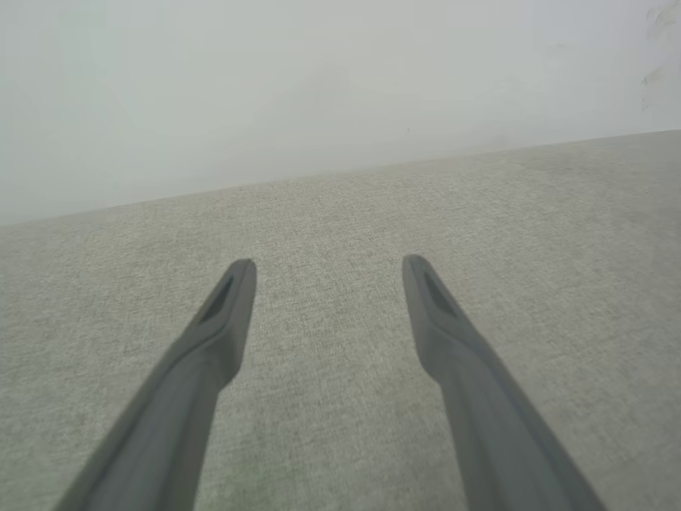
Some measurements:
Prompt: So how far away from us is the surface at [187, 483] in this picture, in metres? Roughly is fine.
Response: about 0.07 metres

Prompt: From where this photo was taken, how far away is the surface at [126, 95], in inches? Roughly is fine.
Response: about 17 inches

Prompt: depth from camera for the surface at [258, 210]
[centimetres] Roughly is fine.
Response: about 27 centimetres

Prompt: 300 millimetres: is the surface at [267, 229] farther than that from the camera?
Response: no

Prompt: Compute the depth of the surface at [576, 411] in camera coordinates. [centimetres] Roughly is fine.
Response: about 14 centimetres

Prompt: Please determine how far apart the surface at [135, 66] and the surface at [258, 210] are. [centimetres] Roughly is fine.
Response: about 29 centimetres

